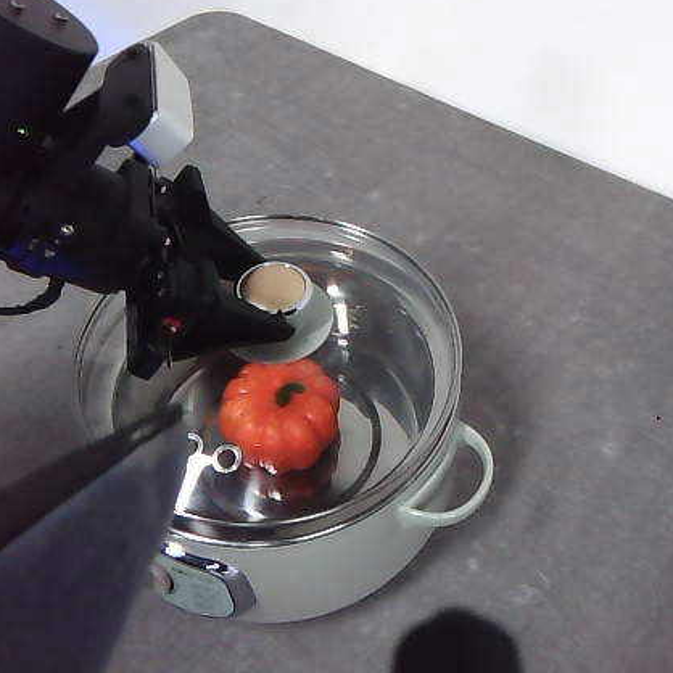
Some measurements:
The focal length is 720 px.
Give an estimate of the distance between the pot at column 319, row 562 and the lid at column 383, row 319. Use cm. Reply in plain English. Answer: Somewhere around 18.5 centimeters.
In this image, is the orange pumpkin narrower than 10 centimeters? Answer yes or no. Answer: yes
Which is closest to the camera between the pot and the lid? Reply in plain English. Answer: That's the pot.
